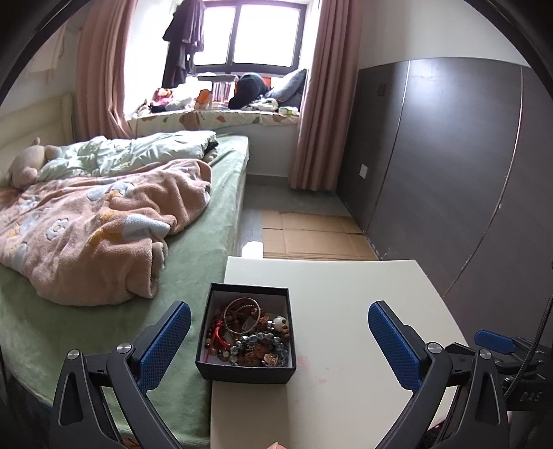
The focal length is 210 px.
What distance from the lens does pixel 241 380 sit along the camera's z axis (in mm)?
203

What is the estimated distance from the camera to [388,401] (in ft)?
0.63

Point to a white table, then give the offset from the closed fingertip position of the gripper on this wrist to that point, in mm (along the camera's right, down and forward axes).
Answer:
(346,311), offset (111, 81, 190)

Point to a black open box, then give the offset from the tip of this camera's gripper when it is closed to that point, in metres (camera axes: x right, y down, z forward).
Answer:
[246,371], offset (-0.032, 0.098, 0.054)

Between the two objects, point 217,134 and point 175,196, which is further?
point 217,134

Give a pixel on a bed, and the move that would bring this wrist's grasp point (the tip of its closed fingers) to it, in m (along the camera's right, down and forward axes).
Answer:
(194, 249), offset (-0.166, -0.017, 0.269)

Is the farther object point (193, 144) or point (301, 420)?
point (193, 144)

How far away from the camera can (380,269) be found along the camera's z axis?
1.354 ft

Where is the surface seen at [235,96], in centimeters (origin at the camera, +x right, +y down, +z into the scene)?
(-38.0, -126.9, 154.7)

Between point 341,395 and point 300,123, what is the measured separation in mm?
1621

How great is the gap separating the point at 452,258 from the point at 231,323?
2.656 ft

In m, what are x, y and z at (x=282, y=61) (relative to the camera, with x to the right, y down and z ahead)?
(0.048, -2.145, 1.881)

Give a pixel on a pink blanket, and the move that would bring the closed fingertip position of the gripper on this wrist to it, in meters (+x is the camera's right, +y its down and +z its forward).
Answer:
[97,225], offset (-0.310, -0.061, 0.136)

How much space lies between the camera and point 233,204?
60.9 cm

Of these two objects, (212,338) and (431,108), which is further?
(431,108)

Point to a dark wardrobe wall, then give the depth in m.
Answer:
(449,155), 0.601 m

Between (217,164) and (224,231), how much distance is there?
49.3cm

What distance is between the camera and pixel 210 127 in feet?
4.84

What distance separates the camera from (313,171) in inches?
64.60

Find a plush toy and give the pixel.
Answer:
[26, 166]

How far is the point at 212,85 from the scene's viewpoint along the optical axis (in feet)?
4.47

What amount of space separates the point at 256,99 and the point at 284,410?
2179mm

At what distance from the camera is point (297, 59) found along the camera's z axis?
1832 mm
